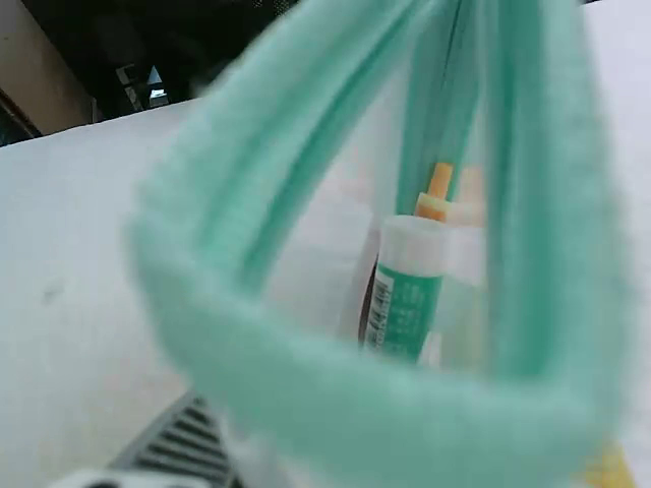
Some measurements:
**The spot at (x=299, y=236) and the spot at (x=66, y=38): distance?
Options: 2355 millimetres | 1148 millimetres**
1148 millimetres

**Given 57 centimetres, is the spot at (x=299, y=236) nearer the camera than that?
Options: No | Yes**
Yes

